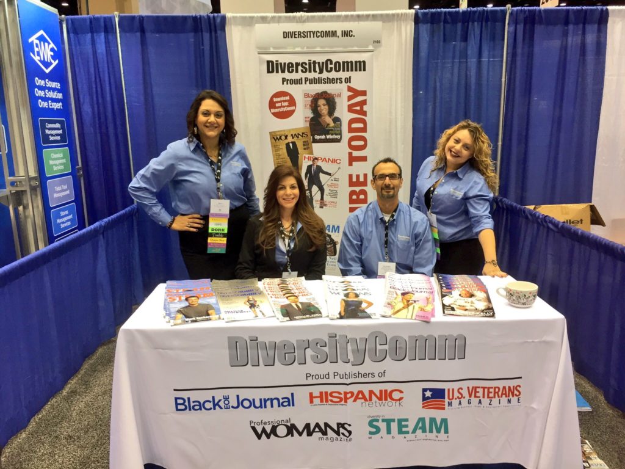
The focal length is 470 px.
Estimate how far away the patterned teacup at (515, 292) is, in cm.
171.0
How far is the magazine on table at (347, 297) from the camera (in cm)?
179.0
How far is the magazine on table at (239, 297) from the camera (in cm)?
179.7
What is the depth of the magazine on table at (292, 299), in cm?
178.6
